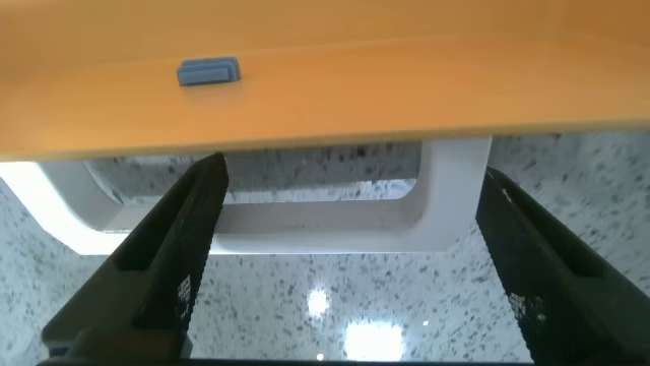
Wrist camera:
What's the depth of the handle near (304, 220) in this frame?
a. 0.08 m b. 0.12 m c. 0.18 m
b. 0.12 m
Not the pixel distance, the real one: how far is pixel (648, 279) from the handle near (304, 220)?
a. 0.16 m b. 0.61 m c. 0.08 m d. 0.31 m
a. 0.16 m
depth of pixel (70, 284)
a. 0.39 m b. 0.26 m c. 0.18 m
c. 0.18 m
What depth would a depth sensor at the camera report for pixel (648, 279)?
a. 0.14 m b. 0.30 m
a. 0.14 m
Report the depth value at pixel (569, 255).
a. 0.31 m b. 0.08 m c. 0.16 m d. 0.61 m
b. 0.08 m
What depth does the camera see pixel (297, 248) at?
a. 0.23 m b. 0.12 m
b. 0.12 m
